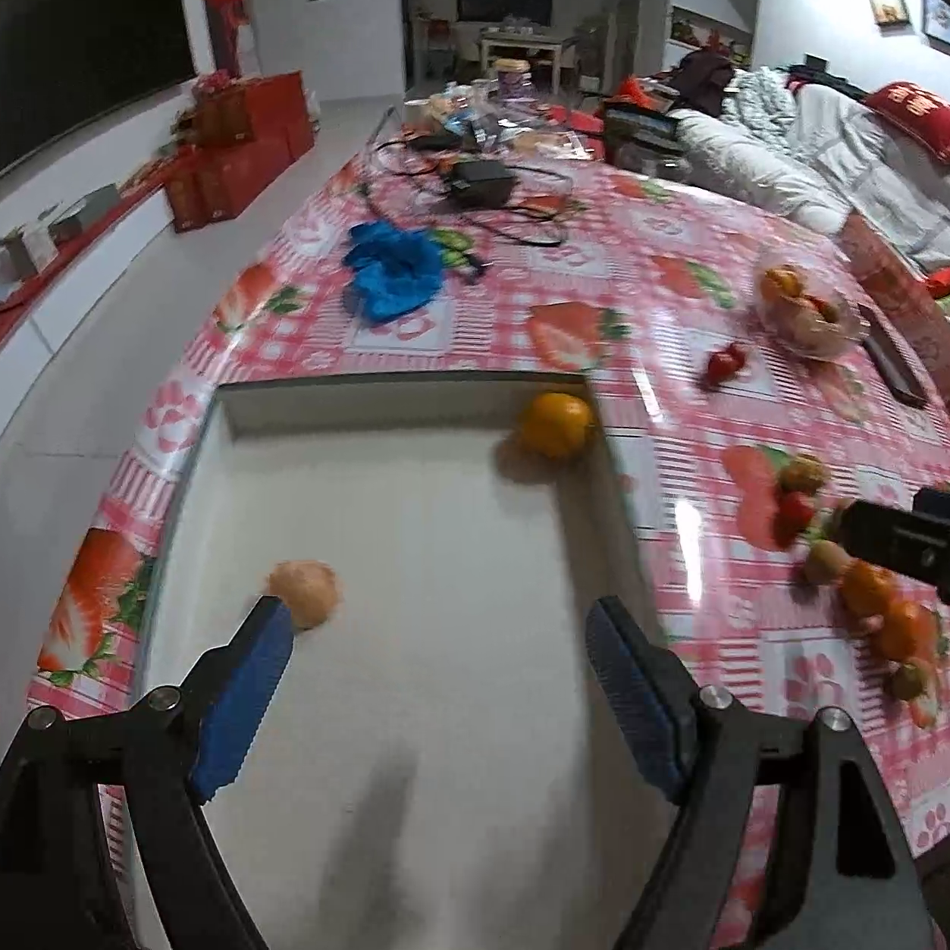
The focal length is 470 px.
The orange near (556, 424) is roughly 3.3 centimetres across.
The white shallow box has a depth from the camera of 15.6 centimetres.
Looking at the orange near (556, 424) and the blue cloth near (396, 263), what sits nearer the lens is the orange.
